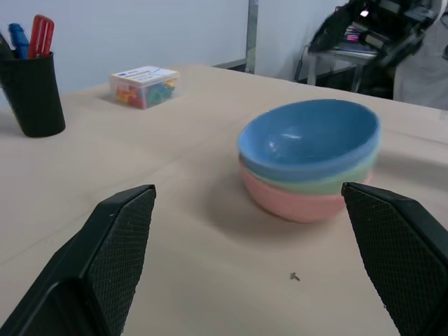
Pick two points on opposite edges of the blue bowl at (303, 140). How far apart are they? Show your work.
Physical size ≈ 12.8 cm
Opposite edges: (238, 149), (379, 131)
Apparent size = √((379 − 238)² + (149 − 131)²) = 142 px
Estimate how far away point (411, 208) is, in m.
0.071
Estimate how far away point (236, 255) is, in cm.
24.9
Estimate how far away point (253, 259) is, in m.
0.245
